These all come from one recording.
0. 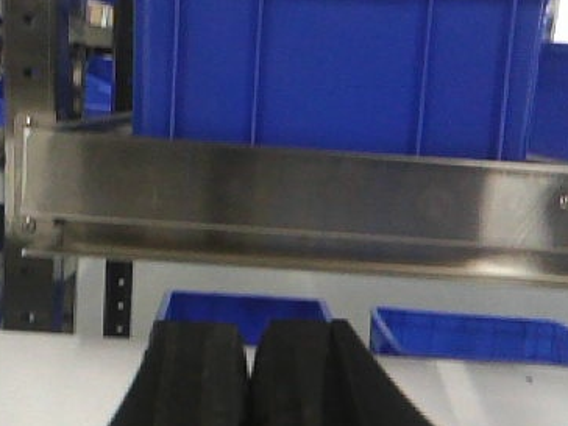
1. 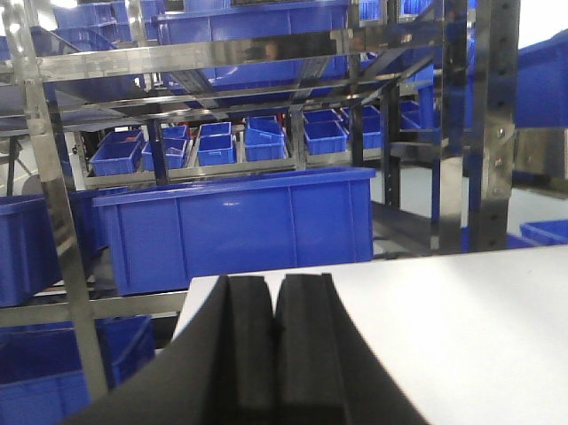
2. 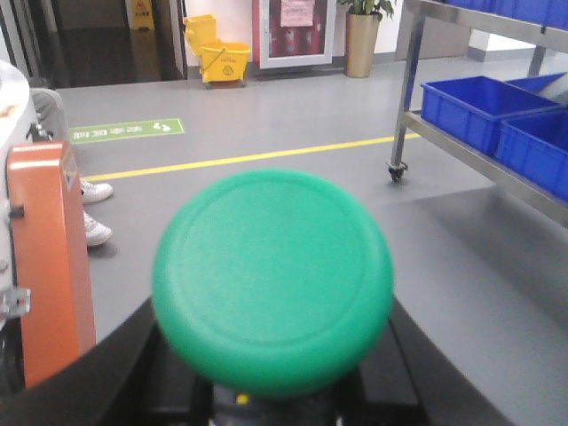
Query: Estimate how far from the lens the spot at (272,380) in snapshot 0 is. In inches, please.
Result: 4.0 in.
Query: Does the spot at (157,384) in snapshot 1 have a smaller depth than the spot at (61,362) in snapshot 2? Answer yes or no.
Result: Yes.
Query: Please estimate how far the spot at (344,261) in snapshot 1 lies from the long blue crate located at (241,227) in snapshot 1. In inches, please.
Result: 7.3 in.
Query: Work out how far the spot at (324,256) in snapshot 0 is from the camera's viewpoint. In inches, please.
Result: 25.7 in.
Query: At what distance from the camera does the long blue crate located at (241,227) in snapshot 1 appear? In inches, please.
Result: 28.8 in.
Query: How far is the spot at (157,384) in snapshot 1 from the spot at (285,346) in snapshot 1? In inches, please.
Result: 1.0 in.
